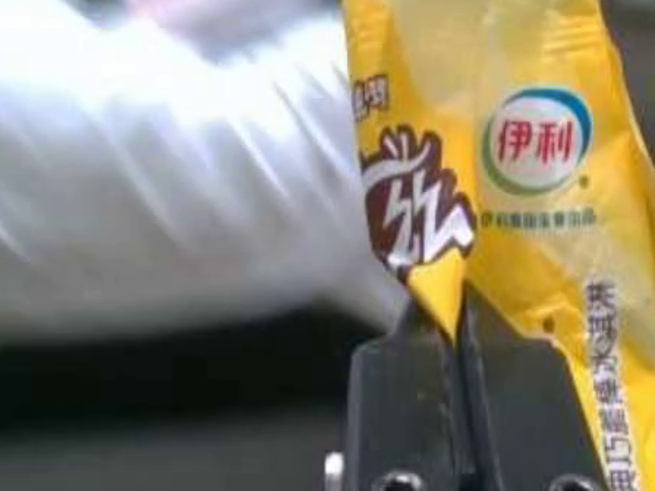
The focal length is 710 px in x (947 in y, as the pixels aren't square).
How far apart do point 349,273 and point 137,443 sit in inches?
11.45

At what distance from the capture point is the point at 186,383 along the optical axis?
83.3cm

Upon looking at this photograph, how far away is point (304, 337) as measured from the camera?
0.896 m

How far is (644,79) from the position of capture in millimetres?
1231

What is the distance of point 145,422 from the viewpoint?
0.832 meters

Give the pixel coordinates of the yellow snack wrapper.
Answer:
(531,217)

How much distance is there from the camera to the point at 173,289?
77.7cm

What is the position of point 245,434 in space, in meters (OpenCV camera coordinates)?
(-0.102, 0.178, 0.889)

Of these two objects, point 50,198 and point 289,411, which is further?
point 289,411

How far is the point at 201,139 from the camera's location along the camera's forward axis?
31.54 inches

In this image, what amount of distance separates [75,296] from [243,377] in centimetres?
22.7

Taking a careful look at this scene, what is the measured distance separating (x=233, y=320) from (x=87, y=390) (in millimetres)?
166

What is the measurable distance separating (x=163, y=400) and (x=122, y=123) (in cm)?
24.5

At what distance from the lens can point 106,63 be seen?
77.7 cm

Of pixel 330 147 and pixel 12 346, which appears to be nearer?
pixel 12 346

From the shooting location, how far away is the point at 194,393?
33.20 inches

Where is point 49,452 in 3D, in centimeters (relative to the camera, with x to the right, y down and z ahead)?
(-29.7, 16.7, 77.2)
